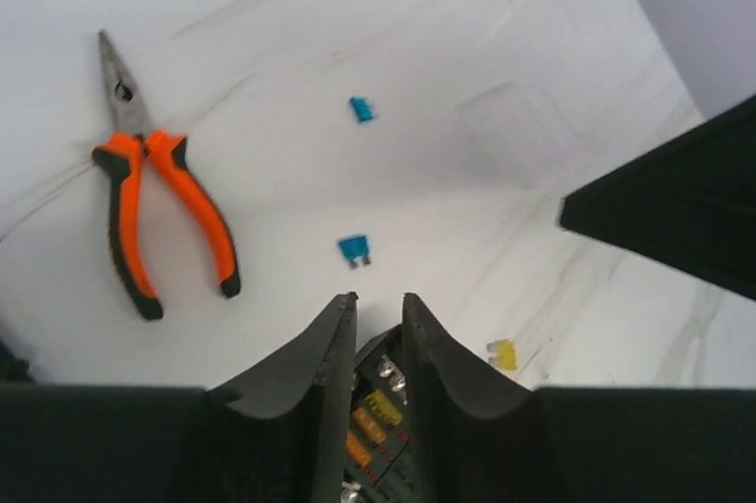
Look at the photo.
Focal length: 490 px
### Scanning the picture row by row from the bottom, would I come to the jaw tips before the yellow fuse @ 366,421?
no

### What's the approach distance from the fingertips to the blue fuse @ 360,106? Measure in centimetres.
21 cm

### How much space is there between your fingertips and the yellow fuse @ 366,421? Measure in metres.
0.11 m

